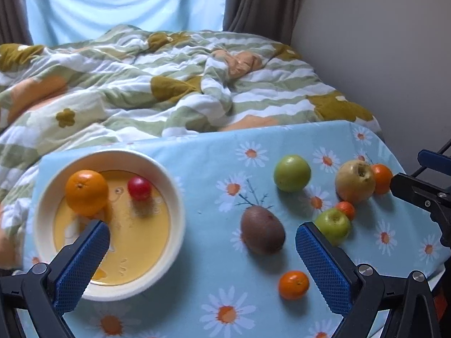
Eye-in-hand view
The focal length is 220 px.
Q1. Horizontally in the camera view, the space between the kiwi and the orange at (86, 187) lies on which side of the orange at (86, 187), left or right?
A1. Right

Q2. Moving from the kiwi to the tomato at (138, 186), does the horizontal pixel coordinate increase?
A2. No

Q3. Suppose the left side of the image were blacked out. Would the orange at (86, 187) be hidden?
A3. Yes

